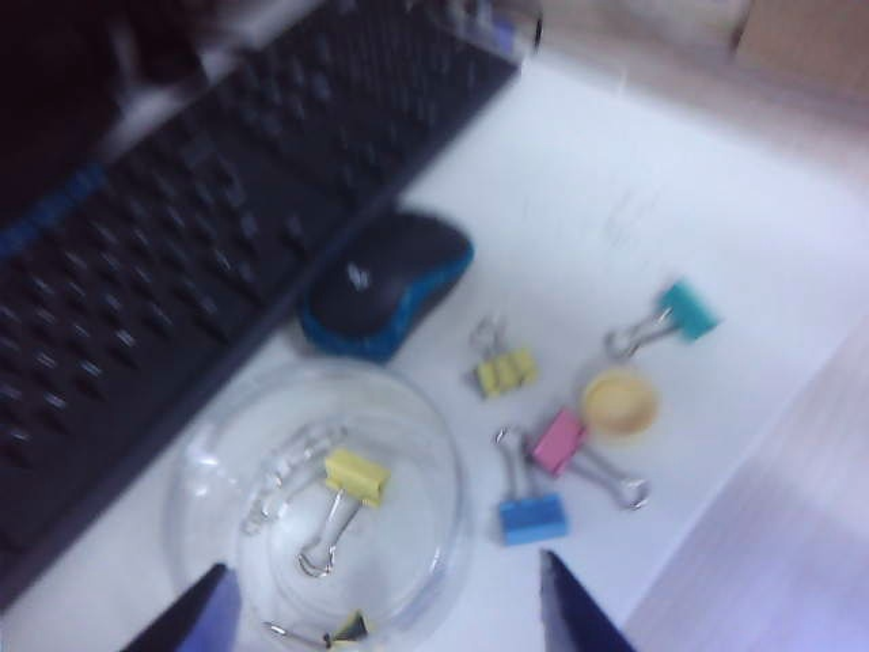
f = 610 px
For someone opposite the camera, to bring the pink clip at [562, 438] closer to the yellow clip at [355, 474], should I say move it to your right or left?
right

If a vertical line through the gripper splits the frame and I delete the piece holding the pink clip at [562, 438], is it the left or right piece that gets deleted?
right

